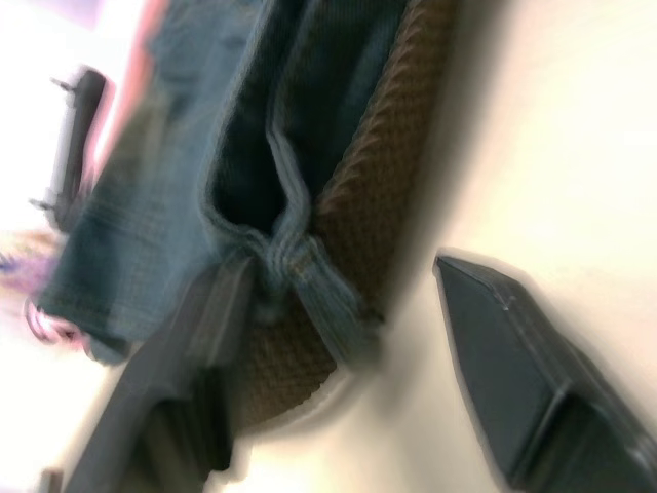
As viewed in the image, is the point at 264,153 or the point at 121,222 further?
the point at 121,222

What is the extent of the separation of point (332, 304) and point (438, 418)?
4.1 cm

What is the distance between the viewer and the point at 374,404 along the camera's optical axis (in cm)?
11.9

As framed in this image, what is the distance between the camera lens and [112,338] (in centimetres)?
22.5

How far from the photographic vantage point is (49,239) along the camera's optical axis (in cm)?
53.3

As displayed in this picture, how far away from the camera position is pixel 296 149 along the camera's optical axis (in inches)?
4.13

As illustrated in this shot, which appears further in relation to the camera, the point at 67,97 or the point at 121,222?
the point at 67,97

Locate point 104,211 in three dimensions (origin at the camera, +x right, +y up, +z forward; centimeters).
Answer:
(-13.1, 2.0, 23.7)

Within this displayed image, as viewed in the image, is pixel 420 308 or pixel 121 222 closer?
pixel 420 308

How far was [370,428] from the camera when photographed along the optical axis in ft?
0.386

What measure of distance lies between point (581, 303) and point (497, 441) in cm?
3.4

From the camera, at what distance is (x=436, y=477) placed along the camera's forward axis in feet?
0.313

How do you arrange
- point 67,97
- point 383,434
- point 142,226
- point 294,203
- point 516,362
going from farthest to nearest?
point 67,97, point 142,226, point 383,434, point 294,203, point 516,362

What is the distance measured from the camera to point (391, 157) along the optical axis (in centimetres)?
10.5

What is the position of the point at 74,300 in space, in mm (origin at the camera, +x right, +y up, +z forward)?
(-143, -31, 229)

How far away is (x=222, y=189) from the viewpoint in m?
0.097

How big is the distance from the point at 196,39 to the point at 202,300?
0.228m

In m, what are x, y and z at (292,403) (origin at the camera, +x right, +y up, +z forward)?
(-0.009, -0.044, 0.112)

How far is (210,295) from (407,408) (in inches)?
2.60

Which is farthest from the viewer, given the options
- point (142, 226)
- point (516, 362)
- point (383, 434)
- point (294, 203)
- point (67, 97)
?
point (67, 97)

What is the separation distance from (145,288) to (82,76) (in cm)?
41.8

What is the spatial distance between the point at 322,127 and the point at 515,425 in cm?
8.5

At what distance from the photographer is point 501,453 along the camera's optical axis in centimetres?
6.7
